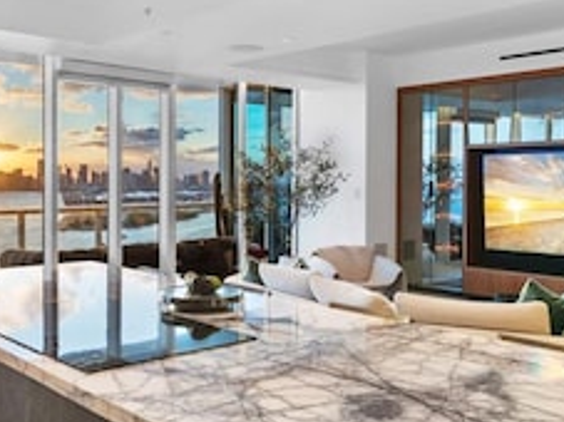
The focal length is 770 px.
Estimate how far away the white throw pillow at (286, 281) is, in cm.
441.6
